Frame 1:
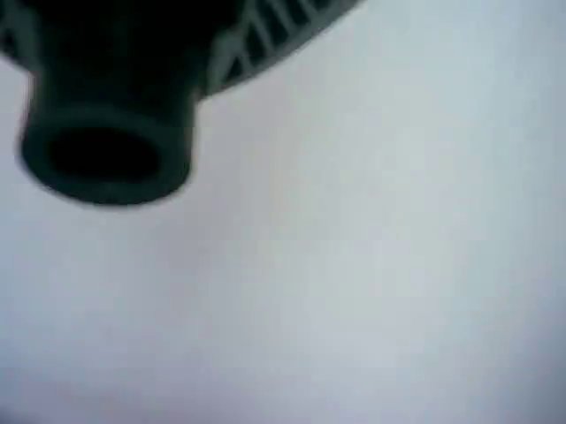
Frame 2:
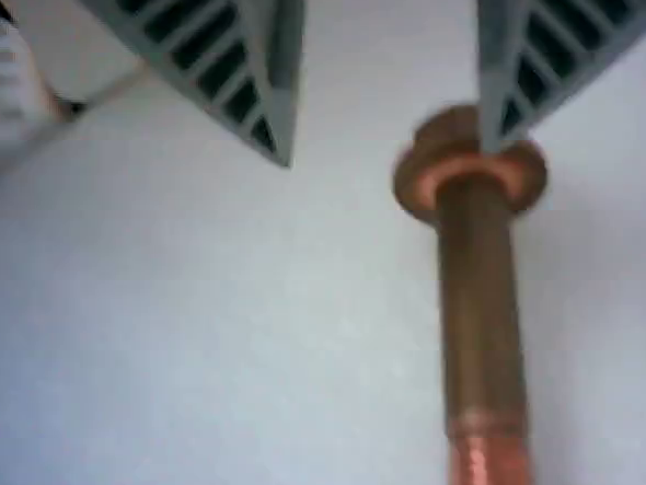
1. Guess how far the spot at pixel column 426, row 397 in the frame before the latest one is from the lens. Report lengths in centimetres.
24.7 cm.
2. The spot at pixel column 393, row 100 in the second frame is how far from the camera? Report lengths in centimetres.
15.8 cm.
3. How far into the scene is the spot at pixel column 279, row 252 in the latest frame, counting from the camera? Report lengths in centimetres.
18.5 cm.
